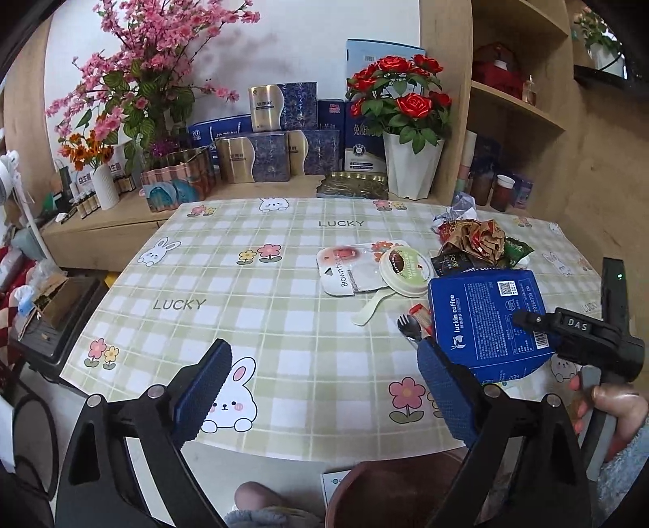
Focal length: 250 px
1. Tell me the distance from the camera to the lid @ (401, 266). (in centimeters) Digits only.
34.9
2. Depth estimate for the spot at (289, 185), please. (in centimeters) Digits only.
75.0
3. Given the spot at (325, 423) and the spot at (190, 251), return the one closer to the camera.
spot at (325, 423)
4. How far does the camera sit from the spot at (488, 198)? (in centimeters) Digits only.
68.8
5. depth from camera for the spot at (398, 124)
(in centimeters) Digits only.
49.4
